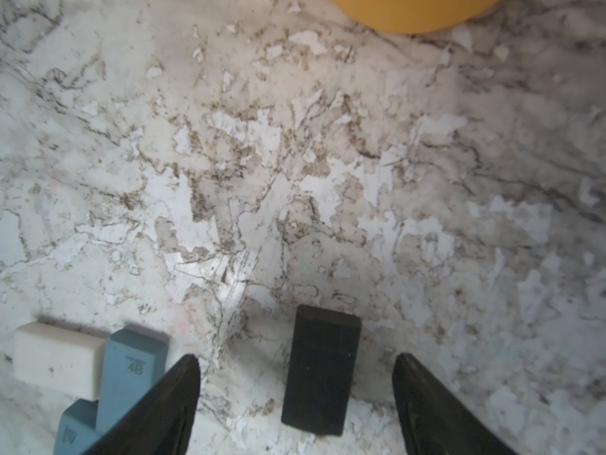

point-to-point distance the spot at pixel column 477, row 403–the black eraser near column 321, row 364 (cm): 6.2
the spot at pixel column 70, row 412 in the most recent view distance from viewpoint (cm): 11.7
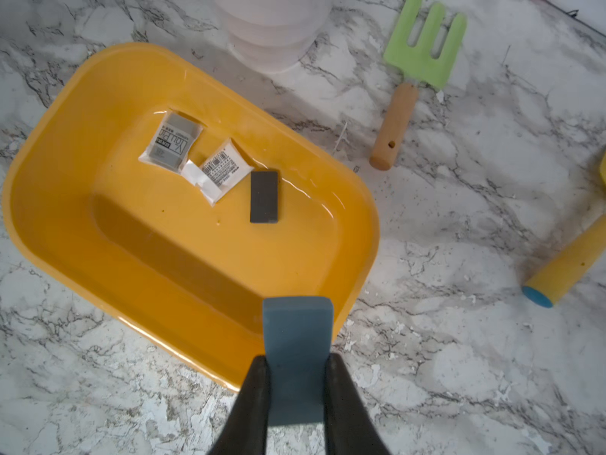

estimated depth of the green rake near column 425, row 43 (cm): 26.8
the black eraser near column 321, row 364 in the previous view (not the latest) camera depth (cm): 9.8
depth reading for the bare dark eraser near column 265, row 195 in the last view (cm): 23.3
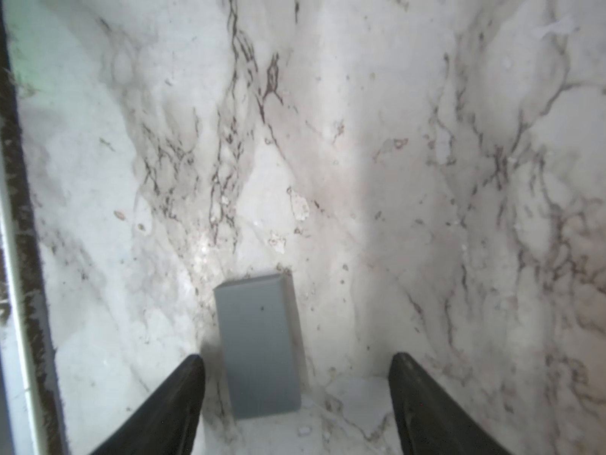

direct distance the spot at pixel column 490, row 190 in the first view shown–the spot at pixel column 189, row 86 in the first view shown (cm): 12.1
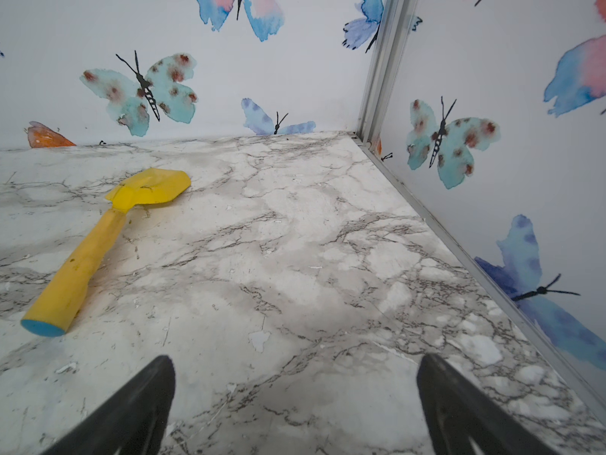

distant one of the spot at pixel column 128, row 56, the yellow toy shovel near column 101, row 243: spot at pixel column 128, row 56
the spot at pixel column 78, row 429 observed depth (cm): 6.1
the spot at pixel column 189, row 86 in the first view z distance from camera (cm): 10.2
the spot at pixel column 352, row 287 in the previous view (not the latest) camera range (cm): 10.0
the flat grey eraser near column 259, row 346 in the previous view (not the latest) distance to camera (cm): 8.9
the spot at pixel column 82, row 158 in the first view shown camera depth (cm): 11.0
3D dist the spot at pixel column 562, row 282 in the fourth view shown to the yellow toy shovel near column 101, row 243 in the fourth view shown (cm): 42.1
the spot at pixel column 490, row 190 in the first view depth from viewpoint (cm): 9.5
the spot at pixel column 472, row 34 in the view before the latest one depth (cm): 9.9
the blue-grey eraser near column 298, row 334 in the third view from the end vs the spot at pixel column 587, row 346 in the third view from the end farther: spot at pixel column 587, row 346 in the third view from the end
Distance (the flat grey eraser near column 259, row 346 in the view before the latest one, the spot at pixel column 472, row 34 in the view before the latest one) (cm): 13.3
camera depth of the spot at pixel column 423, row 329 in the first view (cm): 10.2
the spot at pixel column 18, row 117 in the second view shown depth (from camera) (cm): 22.2
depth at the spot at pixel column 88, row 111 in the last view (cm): 35.3
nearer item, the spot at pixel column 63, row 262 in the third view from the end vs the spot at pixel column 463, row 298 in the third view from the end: spot at pixel column 63, row 262 in the third view from the end
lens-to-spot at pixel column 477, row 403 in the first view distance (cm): 10.3
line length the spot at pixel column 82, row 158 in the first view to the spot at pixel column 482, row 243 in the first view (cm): 17.0
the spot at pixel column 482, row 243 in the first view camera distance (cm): 9.7
